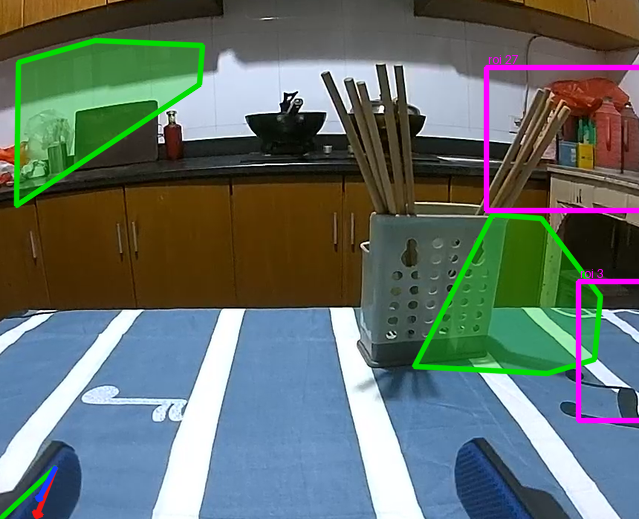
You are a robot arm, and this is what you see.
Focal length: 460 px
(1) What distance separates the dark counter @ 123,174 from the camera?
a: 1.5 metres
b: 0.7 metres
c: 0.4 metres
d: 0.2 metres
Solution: a
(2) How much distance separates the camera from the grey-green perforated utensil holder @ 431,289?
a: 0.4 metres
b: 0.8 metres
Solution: a
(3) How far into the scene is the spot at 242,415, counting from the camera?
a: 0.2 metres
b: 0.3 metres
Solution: b
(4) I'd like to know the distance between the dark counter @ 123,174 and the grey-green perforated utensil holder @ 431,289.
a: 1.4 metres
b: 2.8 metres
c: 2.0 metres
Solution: a
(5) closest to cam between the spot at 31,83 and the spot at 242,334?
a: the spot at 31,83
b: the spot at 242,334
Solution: b
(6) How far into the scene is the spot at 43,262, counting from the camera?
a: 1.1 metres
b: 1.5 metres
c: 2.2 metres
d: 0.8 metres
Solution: b
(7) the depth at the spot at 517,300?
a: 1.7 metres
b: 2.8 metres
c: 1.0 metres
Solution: a
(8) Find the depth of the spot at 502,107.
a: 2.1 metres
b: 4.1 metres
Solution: a
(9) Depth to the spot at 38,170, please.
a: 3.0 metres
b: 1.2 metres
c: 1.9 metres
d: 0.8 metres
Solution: c
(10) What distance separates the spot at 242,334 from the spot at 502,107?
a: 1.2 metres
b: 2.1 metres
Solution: b
